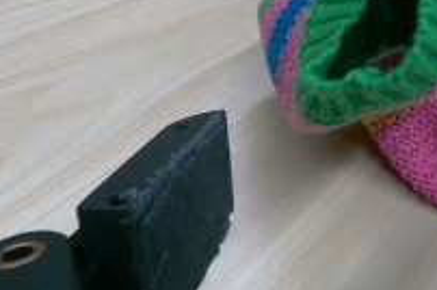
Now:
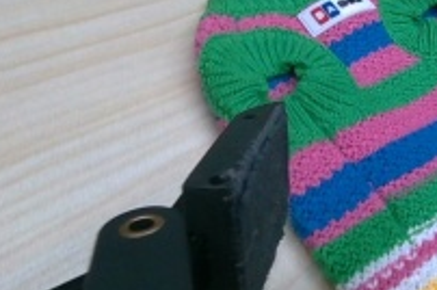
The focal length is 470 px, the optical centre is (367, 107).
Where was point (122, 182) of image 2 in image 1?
[32, 32]
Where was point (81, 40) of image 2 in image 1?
out of view
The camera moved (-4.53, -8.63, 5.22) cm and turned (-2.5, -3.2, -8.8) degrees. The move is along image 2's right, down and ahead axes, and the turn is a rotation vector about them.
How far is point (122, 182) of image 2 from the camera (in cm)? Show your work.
Match in image 1: (32, 32)
Lens distortion: too large to triangulate
Estimated depth ≈ 15.3 cm
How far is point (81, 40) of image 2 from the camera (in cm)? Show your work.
Match in image 1: out of view, so can't triangulate
Estimated depth ≈ 18.2 cm
